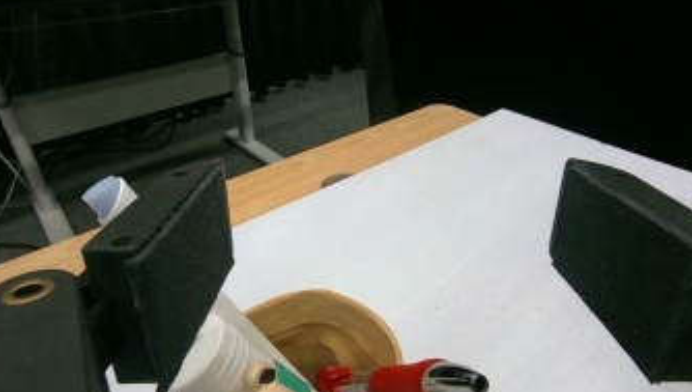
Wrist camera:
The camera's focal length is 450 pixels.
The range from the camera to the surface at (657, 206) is 8 centimeters.
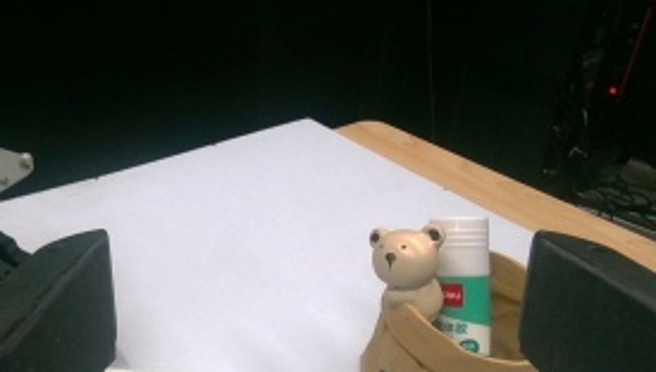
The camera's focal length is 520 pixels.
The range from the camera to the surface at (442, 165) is 56 centimeters.
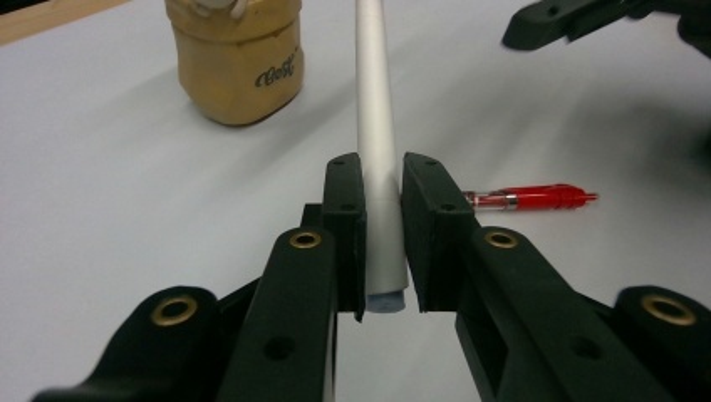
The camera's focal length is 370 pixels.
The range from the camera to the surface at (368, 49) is 14 centimeters.
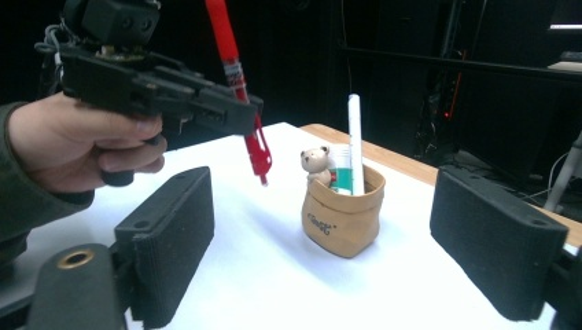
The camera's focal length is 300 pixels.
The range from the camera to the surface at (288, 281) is 28 centimeters.
